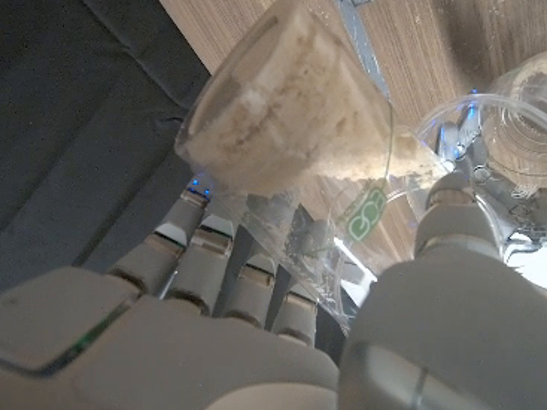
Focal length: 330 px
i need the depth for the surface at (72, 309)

2.5 inches

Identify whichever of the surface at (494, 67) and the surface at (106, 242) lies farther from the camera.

the surface at (106, 242)

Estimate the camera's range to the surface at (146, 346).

2.4 inches

